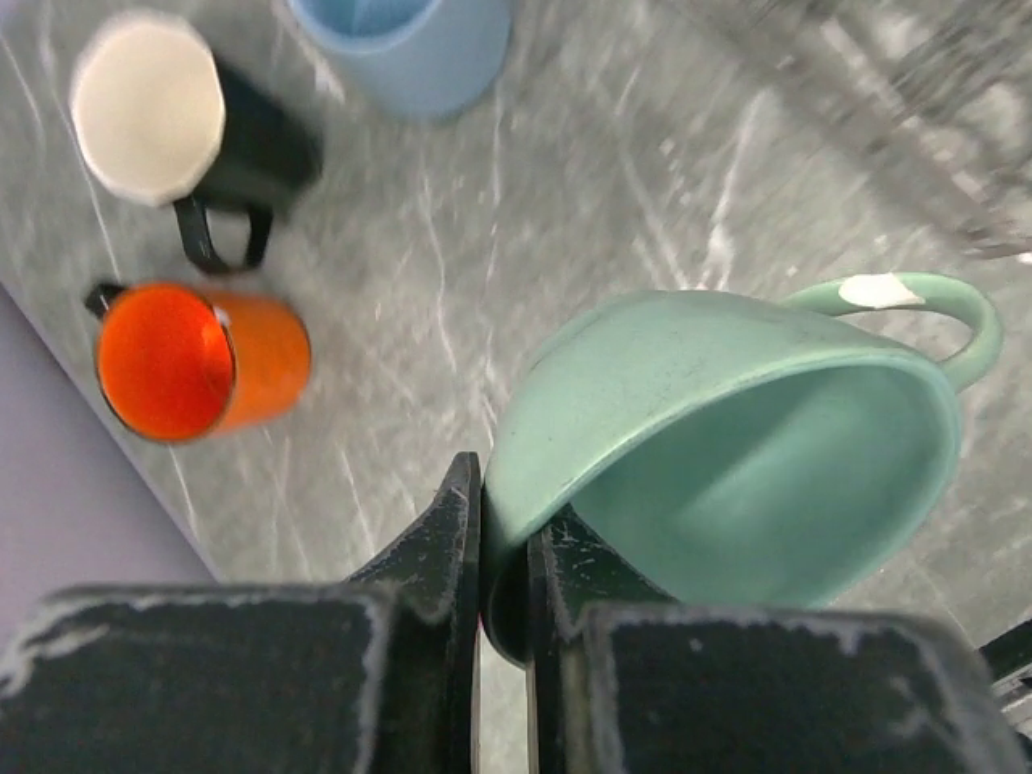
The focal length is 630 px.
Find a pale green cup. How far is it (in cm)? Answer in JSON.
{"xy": [728, 436], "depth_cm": 15.6}
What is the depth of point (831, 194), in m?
0.338
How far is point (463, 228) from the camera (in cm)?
38.2
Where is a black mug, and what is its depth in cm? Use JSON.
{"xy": [160, 113], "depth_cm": 33.3}
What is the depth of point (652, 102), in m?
0.353
